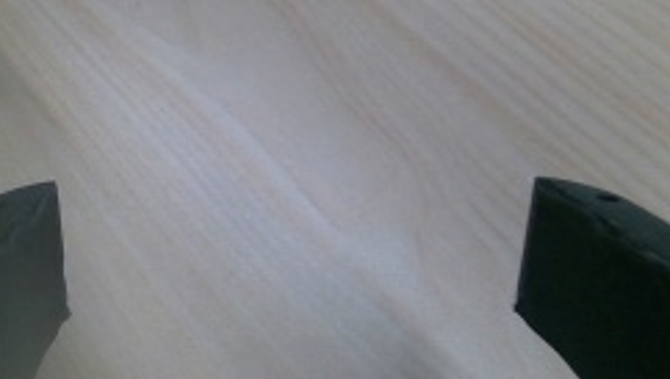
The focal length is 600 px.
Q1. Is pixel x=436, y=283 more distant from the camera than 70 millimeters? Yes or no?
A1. yes

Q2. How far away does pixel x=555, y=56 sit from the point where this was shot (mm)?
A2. 184 millimeters

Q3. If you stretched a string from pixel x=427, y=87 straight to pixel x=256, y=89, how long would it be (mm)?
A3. 49 millimeters

